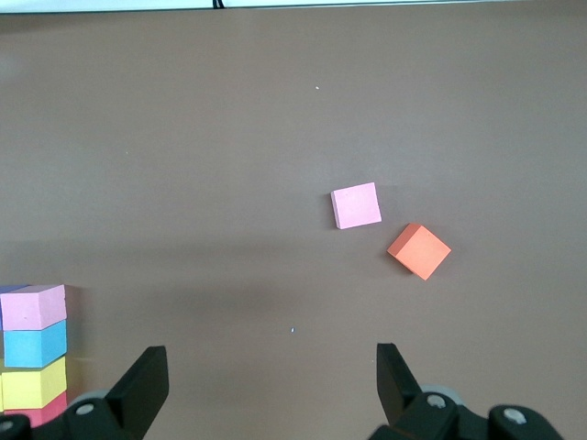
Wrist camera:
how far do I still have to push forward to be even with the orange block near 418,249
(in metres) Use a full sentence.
In the gripper's forward direction, the gap from the tips to the orange block near 418,249 measures 0.369 m.
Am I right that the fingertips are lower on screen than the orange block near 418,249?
Yes.
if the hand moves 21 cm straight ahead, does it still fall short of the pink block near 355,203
Yes.
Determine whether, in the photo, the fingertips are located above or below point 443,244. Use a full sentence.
The fingertips appear below point 443,244 in the photo.
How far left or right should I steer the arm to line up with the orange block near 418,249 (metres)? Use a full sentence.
Lining my fingers up with the orange block near 418,249 takes a sideways move of 0.200 m to the right.
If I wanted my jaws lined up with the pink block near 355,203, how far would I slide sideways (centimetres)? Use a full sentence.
The left/right gap between the gripper fingers and the pink block near 355,203 measures 10.4 cm to the right.
